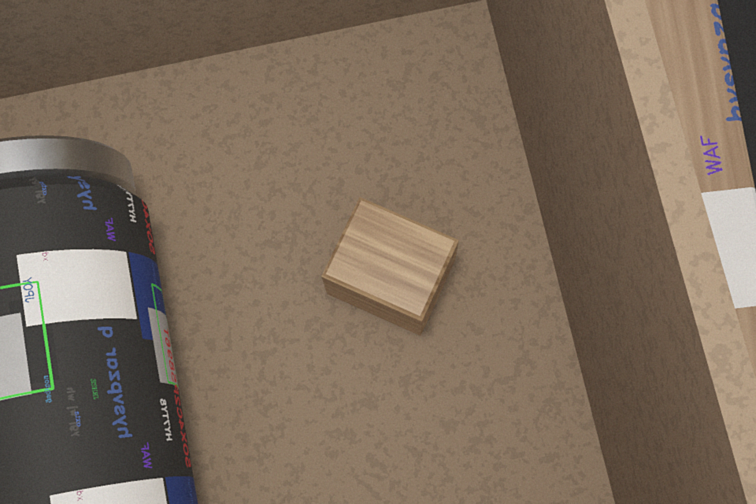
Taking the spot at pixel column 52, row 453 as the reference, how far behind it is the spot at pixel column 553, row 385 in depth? 89 mm.
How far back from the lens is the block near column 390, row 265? 419 mm.
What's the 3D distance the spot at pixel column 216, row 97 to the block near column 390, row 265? 113 mm.
